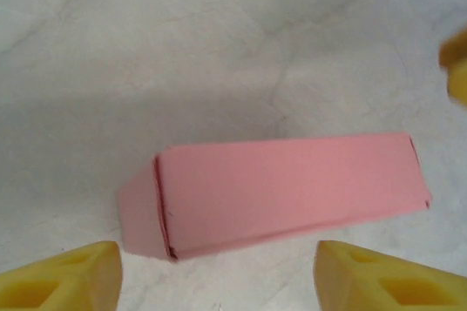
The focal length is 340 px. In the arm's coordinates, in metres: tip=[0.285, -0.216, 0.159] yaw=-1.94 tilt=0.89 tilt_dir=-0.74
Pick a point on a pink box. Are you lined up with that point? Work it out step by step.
Pink box: pixel (205, 199)
Going straight down, the gripper lands at: (174, 259)
Offset right in the picture ≈ 0.012 m
Offset up in the picture ≈ 0.023 m
Picture right, in the arm's axes = (cos(yaw), sin(yaw)) = (cos(-1.94), sin(-1.94)) = (-0.361, -0.933)
Picture up, in the arm's axes = (-sin(yaw), cos(yaw)) = (0.933, -0.361)
Move = offset right * picture right + offset up * picture up = 0.012 * (-0.361, -0.933) + 0.023 * (0.933, -0.361) = (0.017, -0.019) m
New position = tip + move = (0.285, -0.216) + (0.017, -0.019) = (0.302, -0.235) m
Length of the move = sqrt(0.017^2 + (-0.019)^2) = 0.025 m
Lined up (within 0.02 m)? 0.025 >= 0.02, so no
